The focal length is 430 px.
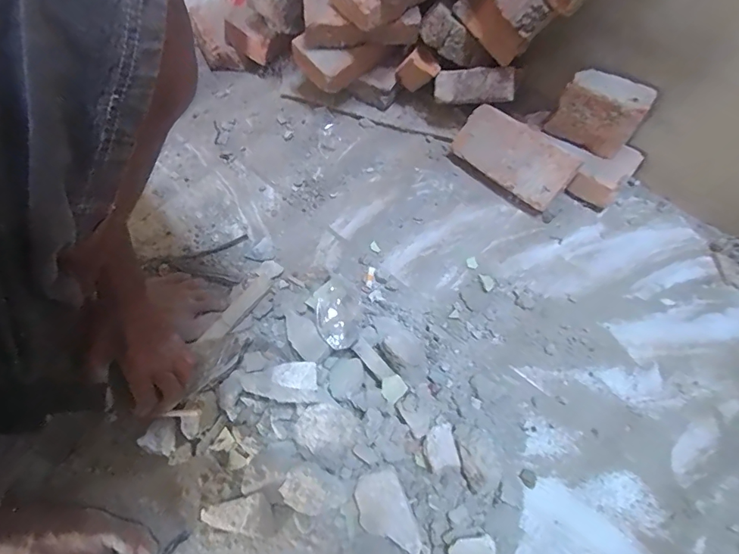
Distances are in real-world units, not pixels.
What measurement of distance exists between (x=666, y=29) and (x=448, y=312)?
43.0 centimetres

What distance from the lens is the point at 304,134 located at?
715mm

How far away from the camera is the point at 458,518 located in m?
0.445

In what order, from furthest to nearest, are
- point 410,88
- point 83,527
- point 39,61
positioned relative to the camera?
point 410,88 > point 83,527 > point 39,61

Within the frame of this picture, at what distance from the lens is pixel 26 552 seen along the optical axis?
0.386m

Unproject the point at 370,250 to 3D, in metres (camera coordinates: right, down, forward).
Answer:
(-0.001, -0.038, 0.621)

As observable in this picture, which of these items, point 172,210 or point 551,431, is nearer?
point 551,431

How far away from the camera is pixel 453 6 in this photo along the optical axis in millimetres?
614

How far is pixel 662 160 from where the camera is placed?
68.9 cm

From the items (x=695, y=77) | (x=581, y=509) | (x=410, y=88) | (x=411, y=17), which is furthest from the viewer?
(x=410, y=88)

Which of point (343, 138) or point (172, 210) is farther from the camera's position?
point (343, 138)

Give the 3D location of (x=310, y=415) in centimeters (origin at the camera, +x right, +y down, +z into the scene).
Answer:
(-6.6, 15.0, 47.3)

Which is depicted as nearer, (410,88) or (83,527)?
(83,527)

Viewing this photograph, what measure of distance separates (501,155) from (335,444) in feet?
1.556

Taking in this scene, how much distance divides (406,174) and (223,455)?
47.7 centimetres

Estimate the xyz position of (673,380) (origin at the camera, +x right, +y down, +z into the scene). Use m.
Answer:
(0.370, 0.126, 0.569)

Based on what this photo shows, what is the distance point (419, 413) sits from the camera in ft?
1.567

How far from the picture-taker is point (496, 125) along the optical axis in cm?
66.2

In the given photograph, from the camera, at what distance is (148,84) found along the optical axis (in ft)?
0.740

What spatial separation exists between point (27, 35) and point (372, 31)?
553 millimetres

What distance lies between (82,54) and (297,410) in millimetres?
386

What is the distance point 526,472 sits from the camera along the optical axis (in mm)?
503

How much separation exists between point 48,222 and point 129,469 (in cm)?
34.1
